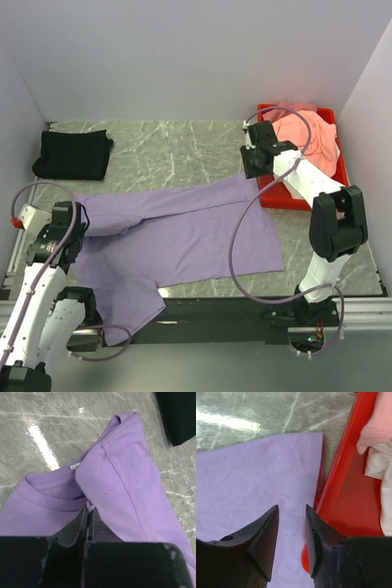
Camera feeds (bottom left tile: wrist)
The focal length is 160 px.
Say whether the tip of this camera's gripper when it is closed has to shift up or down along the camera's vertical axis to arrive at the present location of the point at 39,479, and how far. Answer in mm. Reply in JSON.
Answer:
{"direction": "up", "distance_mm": 34}

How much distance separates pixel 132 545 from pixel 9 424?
24.0cm

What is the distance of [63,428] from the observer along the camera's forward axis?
24.2 centimetres

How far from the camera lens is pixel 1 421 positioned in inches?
8.17

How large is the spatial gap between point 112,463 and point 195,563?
13.37 inches

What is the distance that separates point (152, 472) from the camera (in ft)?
1.015

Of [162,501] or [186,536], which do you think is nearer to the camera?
[162,501]

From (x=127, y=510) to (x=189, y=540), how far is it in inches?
9.85

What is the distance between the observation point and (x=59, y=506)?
0.804 feet

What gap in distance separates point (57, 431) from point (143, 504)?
0.653ft

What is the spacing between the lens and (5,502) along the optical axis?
0.217 meters

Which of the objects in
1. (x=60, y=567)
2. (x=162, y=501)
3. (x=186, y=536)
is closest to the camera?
(x=60, y=567)

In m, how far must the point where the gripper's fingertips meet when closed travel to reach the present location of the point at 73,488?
0.112

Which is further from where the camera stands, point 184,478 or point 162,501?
point 184,478

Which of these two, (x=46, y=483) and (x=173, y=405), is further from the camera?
(x=173, y=405)

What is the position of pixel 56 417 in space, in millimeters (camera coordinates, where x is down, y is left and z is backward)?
(-108, 62, -236)

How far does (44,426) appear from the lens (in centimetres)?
23.0

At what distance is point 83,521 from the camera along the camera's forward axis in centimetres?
10.5

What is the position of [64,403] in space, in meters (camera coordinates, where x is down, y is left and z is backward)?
(-0.130, 0.051, -0.239)

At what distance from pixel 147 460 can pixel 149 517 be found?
113mm

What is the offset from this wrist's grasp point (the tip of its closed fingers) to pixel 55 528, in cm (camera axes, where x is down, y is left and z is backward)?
(4.1, 5.8, -9.5)

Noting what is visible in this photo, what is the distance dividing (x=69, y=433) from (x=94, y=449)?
0.046 metres

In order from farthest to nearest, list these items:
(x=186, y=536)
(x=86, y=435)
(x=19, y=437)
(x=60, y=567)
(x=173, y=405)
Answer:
(x=186, y=536)
(x=173, y=405)
(x=86, y=435)
(x=19, y=437)
(x=60, y=567)

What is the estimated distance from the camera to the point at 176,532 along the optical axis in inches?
14.24

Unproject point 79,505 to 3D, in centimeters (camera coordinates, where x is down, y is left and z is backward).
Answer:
(2.5, 3.0, -25.6)

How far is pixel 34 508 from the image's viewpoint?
230mm

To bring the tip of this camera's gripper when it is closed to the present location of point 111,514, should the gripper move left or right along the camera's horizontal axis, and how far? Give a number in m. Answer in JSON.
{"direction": "right", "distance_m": 0.027}
